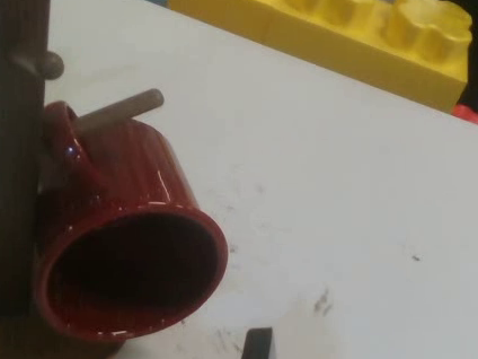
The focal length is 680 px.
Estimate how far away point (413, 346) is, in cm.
49.7
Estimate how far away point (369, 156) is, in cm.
64.4
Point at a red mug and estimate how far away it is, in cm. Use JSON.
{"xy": [133, 257], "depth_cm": 42.7}
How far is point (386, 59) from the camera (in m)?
1.019
